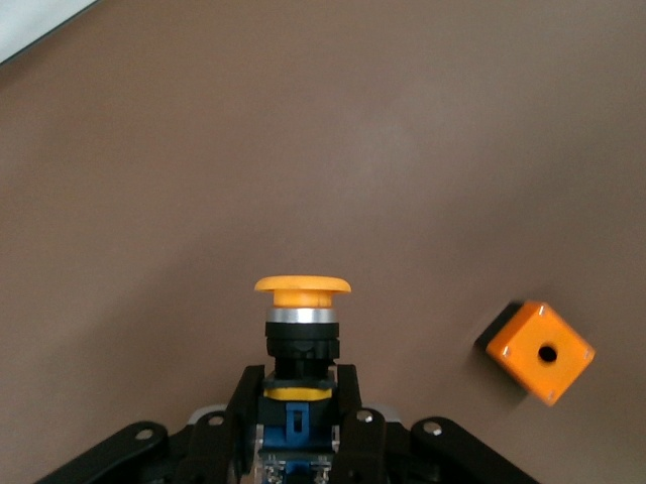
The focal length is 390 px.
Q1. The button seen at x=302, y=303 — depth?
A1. 14.5 cm

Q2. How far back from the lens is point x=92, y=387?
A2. 43.5 cm

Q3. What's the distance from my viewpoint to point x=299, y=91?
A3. 47.1 cm

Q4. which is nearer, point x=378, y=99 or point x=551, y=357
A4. Point x=551, y=357

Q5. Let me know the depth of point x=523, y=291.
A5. 46.6 cm

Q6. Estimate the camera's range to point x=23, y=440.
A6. 42.7 cm

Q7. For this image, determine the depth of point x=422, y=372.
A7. 45.4 cm

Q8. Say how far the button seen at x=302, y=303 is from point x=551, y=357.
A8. 37.4 cm

